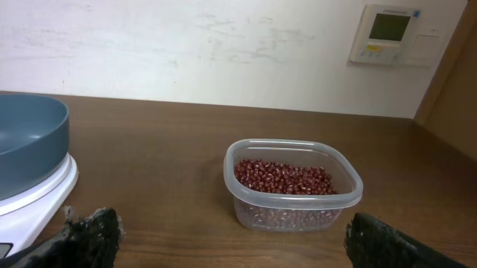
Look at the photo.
Am I closer to the white scale at column 28, row 209 or to the bowl at column 277, row 212? Use a full sentence.
=> When the white scale at column 28, row 209 and the bowl at column 277, row 212 are compared by distance to the fingertips, the closer is the bowl.
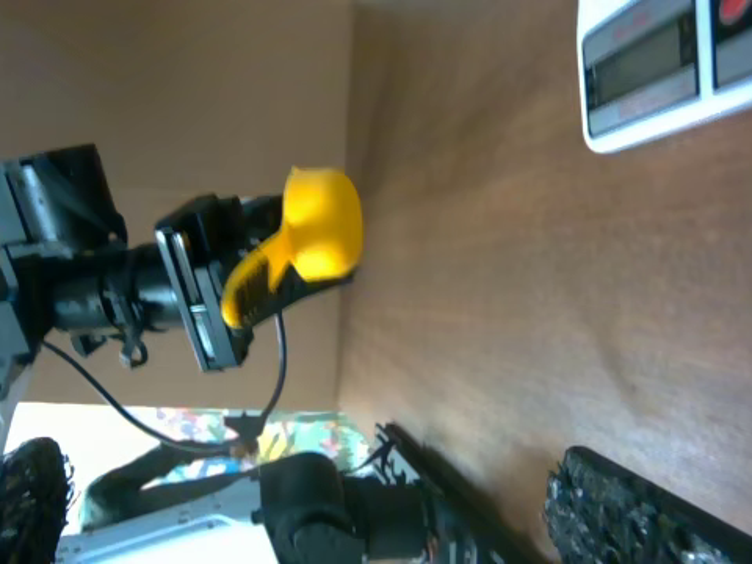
Am I closer to the scale at column 686, row 61 or to the yellow scoop at column 314, row 245? Use a full sentence.
=> When the scale at column 686, row 61 and the yellow scoop at column 314, row 245 are compared by distance to the fingertips, the closer is the yellow scoop.
